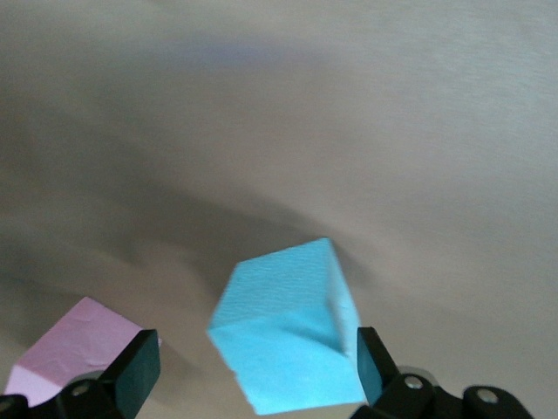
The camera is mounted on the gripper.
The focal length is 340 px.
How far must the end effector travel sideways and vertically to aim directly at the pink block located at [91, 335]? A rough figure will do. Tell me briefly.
11 centimeters left and 3 centimeters down to line up with the pink block located at [91, 335].
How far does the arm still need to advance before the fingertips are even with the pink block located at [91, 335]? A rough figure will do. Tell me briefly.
Around 5 centimeters to go.
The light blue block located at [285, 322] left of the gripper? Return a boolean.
false
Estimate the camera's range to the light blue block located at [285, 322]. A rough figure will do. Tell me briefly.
About 14 centimeters.
